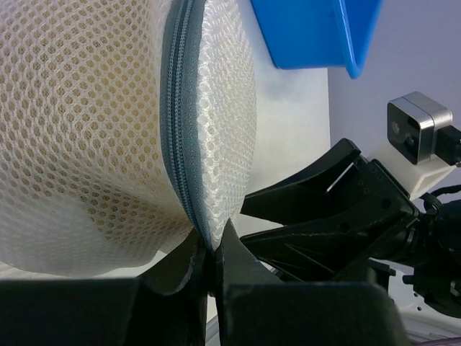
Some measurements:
Is the blue tub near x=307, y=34 to your left, gripper-wise?
No.
If the hand keeps moving straight where it points, how far until the fingertips are level with the blue tub (cm)? Just the number.
31.4
